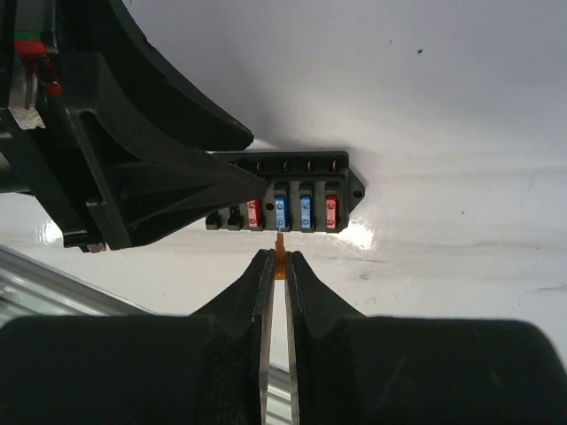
[request] distance camera the small orange fuse at (281, 251)
I need it in mm.
[reply] 141
[request] What's the z-distance of the fuse box at (292, 168) from the camera? I need it in mm.
[reply] 215
[request] Tell me if the surface at (365, 173) is nearer to the camera than 94 millimeters. True or false?
[reply] False.
[request] Find which of the surface at (51, 166) and the surface at (252, 88) lies farther from the camera.
[reply] surface at (252, 88)
